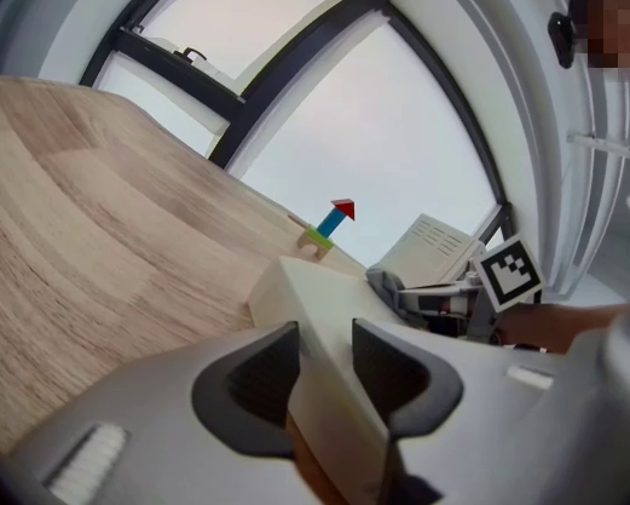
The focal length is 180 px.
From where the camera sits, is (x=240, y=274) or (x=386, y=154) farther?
(x=386, y=154)

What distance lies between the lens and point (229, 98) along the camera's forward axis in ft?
1.687

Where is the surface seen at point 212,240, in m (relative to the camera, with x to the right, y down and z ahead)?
(-0.117, -0.012, 0.192)

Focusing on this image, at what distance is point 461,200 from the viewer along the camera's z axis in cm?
95.8

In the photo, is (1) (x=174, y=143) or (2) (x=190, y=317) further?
(1) (x=174, y=143)

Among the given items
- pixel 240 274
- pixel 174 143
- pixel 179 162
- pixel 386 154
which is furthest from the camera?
pixel 386 154

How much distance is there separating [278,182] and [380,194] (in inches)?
19.87

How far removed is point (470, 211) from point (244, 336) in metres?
1.503

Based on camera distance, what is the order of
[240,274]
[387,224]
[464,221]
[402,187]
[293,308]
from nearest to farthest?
[293,308], [240,274], [402,187], [387,224], [464,221]

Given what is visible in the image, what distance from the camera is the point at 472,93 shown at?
538mm

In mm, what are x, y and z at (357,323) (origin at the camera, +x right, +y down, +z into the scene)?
(26, 45, 109)

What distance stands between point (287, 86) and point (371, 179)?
1.823 ft

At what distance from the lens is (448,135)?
0.744 meters

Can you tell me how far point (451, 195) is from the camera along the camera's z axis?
92.9 cm

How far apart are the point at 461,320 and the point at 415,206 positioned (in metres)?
0.885

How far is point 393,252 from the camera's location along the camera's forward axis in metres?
0.579

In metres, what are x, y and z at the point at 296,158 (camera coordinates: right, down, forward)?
(-0.083, -0.410, 0.727)

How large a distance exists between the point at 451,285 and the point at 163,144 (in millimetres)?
563

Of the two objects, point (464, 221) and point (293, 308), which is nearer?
point (293, 308)

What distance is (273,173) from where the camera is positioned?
747 mm

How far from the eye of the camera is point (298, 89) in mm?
582

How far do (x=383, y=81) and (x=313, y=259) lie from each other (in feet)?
2.911

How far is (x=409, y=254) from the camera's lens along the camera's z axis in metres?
0.514
